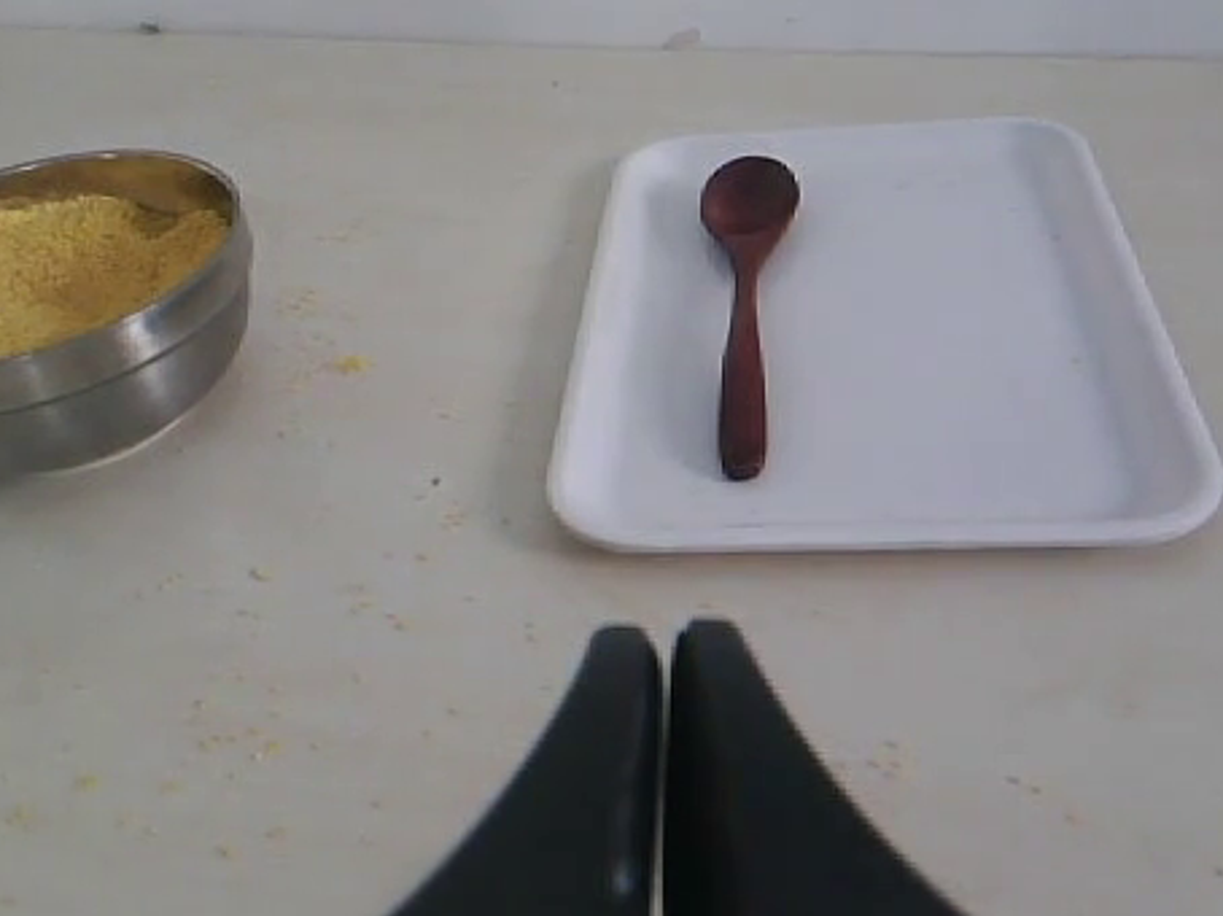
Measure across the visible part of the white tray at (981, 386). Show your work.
Physical size ≈ 19.6 cm
Edge pixels: (577, 341), (1161, 330)
Size in the image = √((1161 − 577)² + (341 − 330)²) = 584 px
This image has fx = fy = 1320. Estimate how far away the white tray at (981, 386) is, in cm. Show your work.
Depth = focal length × physical size / size in the image = 1320 × 19.6 / 584 = 44.3 cm
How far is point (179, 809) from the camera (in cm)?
33.0
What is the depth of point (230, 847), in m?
0.320
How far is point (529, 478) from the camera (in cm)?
42.2
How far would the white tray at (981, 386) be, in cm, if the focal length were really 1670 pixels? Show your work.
Depth = focal length × physical size / size in the image = 1670 × 19.6 / 584 = 56.0 cm
